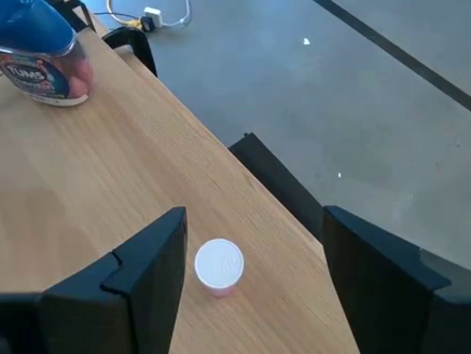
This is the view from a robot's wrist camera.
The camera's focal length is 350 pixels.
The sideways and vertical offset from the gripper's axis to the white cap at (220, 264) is 14 mm left and 61 mm down.
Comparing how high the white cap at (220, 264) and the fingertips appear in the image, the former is lower.
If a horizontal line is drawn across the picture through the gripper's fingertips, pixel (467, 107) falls above it.
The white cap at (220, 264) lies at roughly 185 mm from the camera.
